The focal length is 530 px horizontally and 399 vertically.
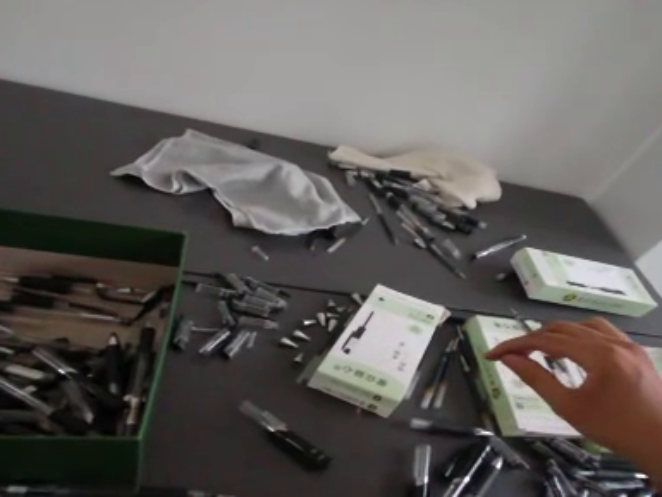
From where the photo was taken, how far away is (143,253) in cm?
42.0

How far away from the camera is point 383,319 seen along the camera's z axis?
46.9cm

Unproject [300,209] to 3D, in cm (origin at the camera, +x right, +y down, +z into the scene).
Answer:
(-3.2, -5.4, 60.9)

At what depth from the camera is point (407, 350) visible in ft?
1.433

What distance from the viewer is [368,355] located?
0.420 metres

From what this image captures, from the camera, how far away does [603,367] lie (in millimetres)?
298

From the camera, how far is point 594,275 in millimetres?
616

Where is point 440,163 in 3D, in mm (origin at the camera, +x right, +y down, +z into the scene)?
(159, -155, 799)

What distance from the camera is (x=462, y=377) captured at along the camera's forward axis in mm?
456

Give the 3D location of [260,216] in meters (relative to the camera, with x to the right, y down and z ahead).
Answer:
(-0.074, -0.042, 0.590)

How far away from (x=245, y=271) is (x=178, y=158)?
24.3 cm

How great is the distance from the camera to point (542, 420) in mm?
399

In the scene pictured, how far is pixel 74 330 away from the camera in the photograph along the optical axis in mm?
404
